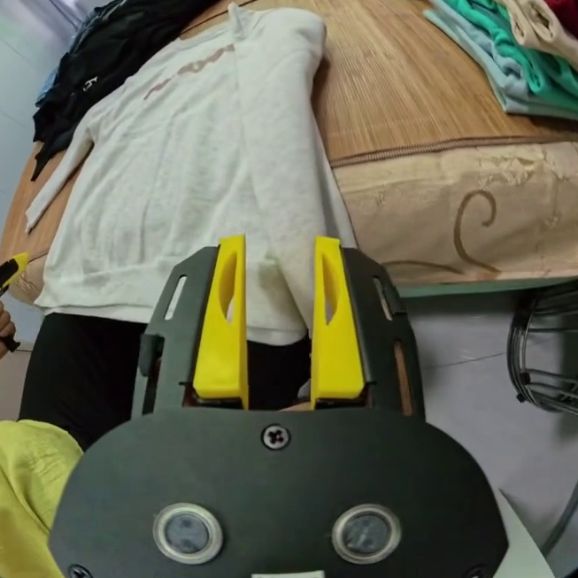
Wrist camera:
the point at (x=376, y=179) range from camera ... 22.8 cm.
real distance the point at (x=488, y=180) to the point at (x=450, y=253) ... 9.5 cm.
depth at the point at (x=488, y=180) ... 19.0 cm.
more remote of the point at (x=450, y=253) and the point at (x=165, y=75) ... The point at (x=165, y=75).
camera-to-point at (x=313, y=231) distance ... 19.1 cm.
the point at (x=376, y=179)–the point at (x=165, y=75) distance ... 60.8 cm.
